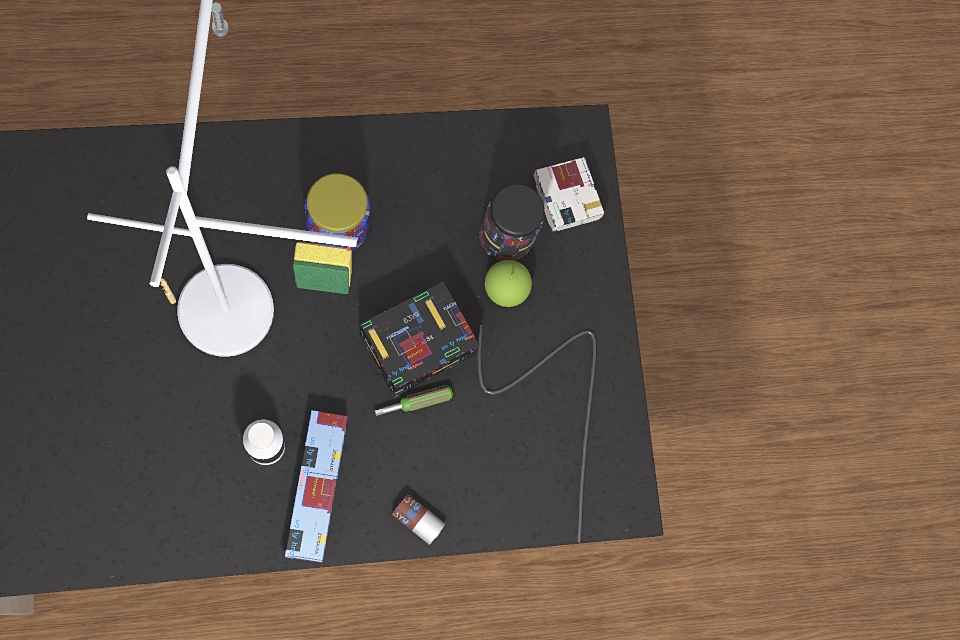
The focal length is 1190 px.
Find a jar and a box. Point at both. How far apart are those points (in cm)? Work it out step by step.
Jar: at (338, 208), depth ≈ 149.7 cm
Box: at (568, 194), depth ≈ 161.3 cm
Offset in the image plane ≈ 29.9 cm
Depth offset = 161.3 - 149.7 = 11.6 cm
Straight-line distance = √(offset in the image plane² + depth offset²) = √(29.9² + 11.6²) = 32.1 cm
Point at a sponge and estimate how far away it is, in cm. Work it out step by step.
Location: (322, 267)
Edge pixels: (293, 264), (350, 271)
Span in the image = √((350 - 293)² + (271 - 264)²) = 57 px
Real span ≈ 5.9 cm
Depth = focal length · real span / span in the image = 1190 · 5.9 / 57 = 123.2 cm
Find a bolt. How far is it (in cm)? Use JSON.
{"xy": [219, 21], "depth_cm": 115.3}
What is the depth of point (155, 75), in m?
2.253
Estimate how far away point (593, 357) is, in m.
1.587
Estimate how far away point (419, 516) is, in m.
1.483
